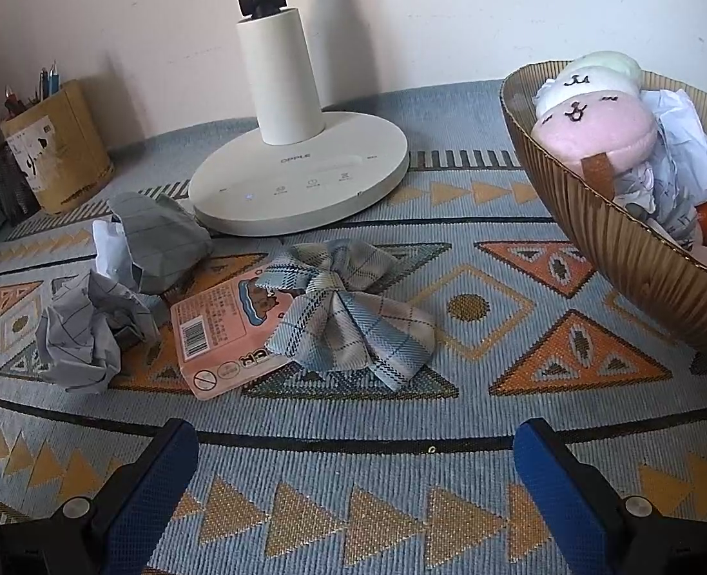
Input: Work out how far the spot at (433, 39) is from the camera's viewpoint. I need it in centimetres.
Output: The spot at (433, 39) sits about 28.0 centimetres away.
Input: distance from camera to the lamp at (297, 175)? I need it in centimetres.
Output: Approximately 23.9 centimetres.
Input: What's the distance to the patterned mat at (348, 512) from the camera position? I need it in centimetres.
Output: Its depth is about 11.5 centimetres.
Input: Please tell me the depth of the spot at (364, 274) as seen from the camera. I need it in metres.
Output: Depth: 0.191 metres.
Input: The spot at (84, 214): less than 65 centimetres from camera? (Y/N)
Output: Y.
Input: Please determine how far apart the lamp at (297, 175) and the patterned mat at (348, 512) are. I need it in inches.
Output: They're about 7.6 inches apart.
